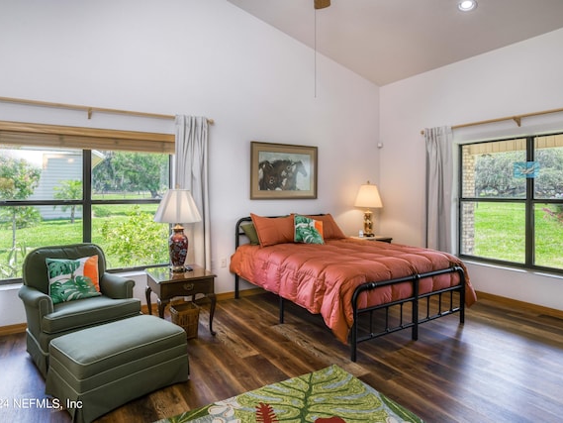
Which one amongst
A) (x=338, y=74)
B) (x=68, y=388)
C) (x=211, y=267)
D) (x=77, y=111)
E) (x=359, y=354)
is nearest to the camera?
(x=68, y=388)

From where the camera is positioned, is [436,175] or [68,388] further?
[436,175]

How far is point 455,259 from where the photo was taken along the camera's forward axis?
3.58m

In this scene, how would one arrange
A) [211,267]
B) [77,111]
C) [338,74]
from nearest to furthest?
[77,111]
[211,267]
[338,74]

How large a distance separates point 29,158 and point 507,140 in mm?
5272

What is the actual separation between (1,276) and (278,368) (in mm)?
2844

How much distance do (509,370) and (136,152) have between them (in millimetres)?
3979

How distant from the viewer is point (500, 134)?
14.1 ft

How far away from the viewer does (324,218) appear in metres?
5.00

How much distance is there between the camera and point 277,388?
8.05 feet

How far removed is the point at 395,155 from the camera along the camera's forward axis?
5.64m

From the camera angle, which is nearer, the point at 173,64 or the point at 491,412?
the point at 491,412

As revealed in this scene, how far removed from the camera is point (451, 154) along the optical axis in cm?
477

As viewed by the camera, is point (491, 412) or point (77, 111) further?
point (77, 111)

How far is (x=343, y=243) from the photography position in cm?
448

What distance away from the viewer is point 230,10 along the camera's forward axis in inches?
177

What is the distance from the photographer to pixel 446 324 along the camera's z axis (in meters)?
3.64

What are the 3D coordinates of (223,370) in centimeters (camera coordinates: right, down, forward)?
(-43, 117, 272)

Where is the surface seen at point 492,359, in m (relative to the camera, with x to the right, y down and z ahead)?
(1.65, 1.15, 2.85)

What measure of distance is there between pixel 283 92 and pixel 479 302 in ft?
11.8

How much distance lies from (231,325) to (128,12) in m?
3.40

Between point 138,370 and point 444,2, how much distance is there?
4.18 meters

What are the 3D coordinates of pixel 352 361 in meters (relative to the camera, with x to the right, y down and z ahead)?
(0.55, 1.16, 2.85)
